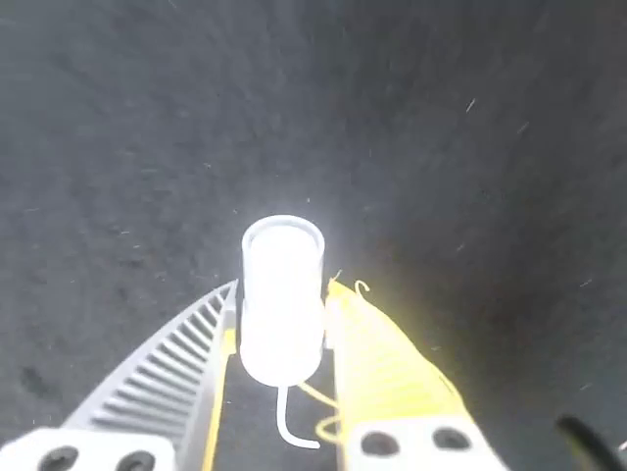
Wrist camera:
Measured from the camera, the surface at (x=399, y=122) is 19.0 centimeters away.
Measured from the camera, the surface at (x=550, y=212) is 20.8 centimeters away.
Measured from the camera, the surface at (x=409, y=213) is 20.7 centimeters away.
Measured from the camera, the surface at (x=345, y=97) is 18.6 centimeters away.
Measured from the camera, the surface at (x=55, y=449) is 7.0 centimeters away.
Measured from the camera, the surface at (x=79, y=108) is 18.5 centimeters away.
